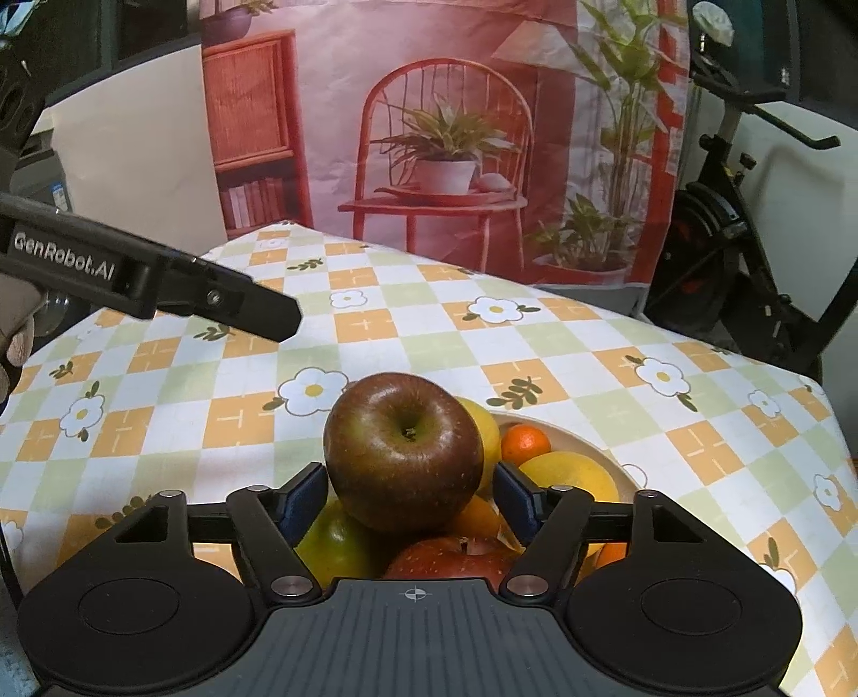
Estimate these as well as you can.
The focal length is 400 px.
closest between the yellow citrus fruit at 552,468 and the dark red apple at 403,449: dark red apple
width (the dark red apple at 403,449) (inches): 2
